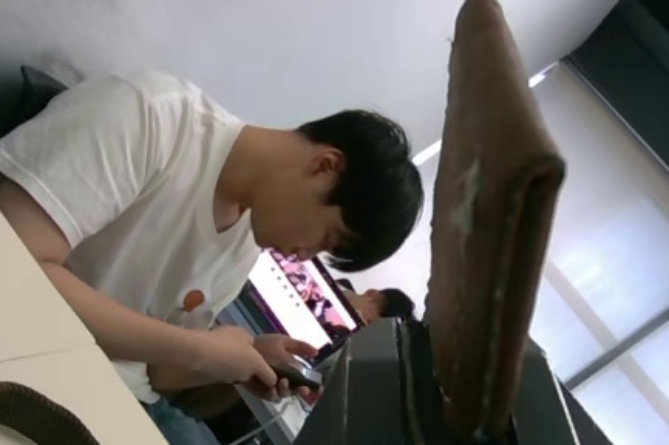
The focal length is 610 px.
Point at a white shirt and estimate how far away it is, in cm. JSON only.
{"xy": [121, 158], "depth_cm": 76.9}
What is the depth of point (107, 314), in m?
0.771
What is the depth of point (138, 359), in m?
0.828
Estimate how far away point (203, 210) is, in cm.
89.6
